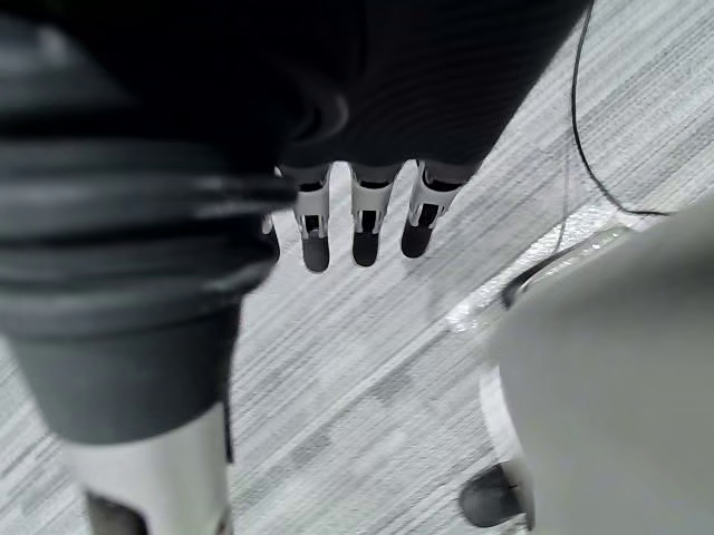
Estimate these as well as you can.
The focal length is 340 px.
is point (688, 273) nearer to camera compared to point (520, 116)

Yep

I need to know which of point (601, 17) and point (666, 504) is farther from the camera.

point (601, 17)

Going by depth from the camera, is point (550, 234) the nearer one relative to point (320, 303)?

Yep

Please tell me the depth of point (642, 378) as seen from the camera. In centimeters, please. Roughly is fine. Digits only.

15

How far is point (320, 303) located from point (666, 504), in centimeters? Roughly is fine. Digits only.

48

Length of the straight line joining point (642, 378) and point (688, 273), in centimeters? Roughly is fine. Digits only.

6

